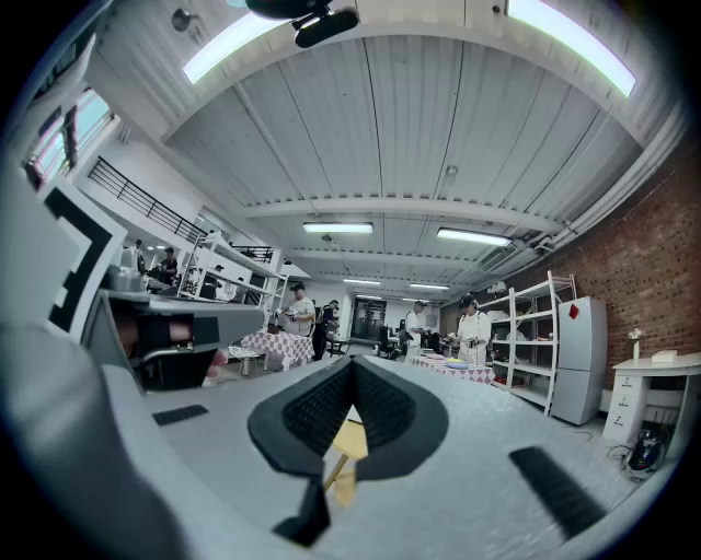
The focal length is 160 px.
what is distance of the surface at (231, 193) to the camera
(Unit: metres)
2.595 m
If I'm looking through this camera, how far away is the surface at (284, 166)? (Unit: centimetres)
201.1 cm
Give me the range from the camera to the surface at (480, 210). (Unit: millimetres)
2016 mm
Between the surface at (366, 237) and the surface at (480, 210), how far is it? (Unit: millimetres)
2329 mm
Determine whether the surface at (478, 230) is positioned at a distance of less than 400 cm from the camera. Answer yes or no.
yes
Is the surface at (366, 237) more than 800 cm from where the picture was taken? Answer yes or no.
no
